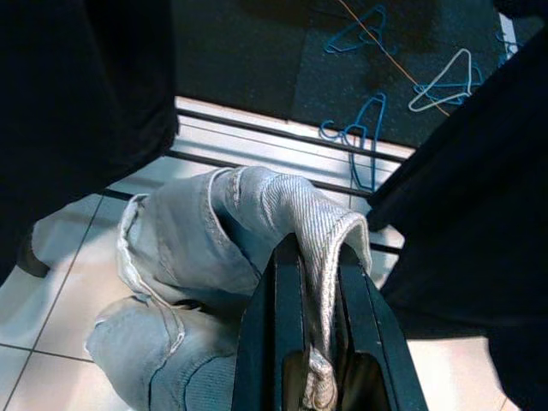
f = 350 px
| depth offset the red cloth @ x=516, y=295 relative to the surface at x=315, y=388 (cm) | not visible |
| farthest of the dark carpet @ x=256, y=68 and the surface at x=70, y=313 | dark carpet @ x=256, y=68 |
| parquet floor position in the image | not visible |
